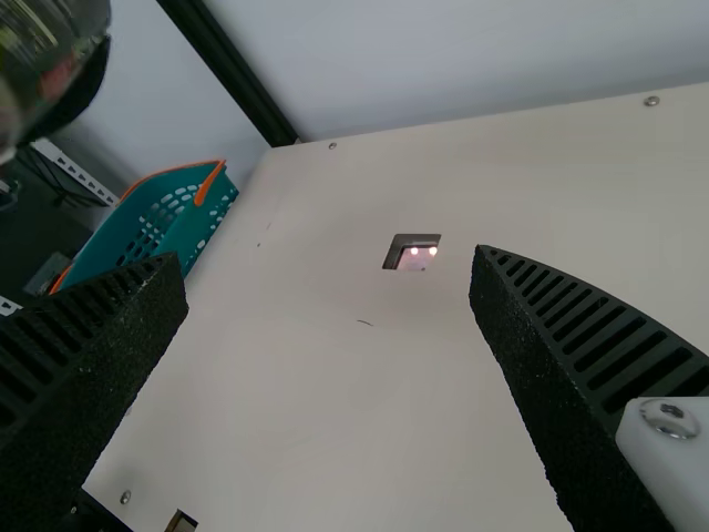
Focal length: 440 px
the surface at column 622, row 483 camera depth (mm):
60
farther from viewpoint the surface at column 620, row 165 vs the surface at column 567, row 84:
surface at column 567, row 84
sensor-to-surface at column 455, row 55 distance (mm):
575
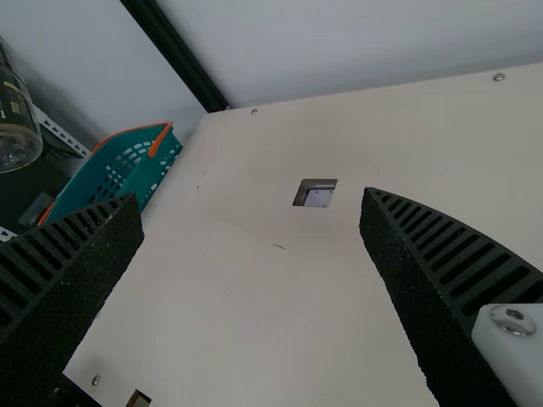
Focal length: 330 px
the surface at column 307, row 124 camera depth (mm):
604
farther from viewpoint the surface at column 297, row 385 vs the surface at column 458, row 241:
surface at column 297, row 385
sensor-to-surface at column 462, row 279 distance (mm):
73
